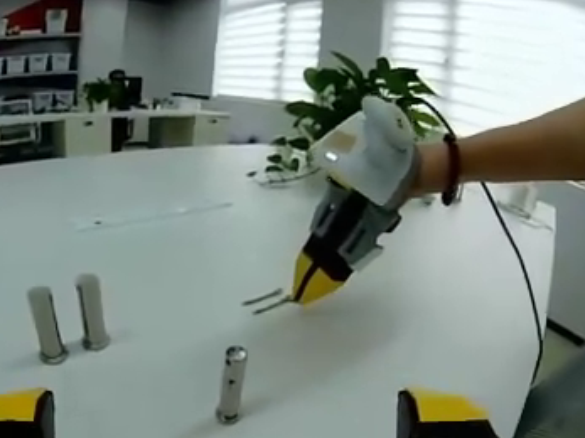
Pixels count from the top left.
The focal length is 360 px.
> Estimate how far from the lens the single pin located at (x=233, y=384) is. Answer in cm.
The single pin located at (x=233, y=384) lies at roughly 21 cm from the camera.
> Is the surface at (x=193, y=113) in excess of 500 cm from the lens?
no
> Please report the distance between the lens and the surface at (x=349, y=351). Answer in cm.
The distance between the lens and the surface at (x=349, y=351) is 32 cm.
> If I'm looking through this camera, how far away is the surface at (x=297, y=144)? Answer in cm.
The estimated depth of the surface at (x=297, y=144) from the camera is 88 cm.
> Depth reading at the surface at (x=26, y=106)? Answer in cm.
Along the camera's viewing axis, the surface at (x=26, y=106) is 318 cm out.
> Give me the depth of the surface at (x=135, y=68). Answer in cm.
Seen from the camera, the surface at (x=135, y=68) lies at a depth of 485 cm.
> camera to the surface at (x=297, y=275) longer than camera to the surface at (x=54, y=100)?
no
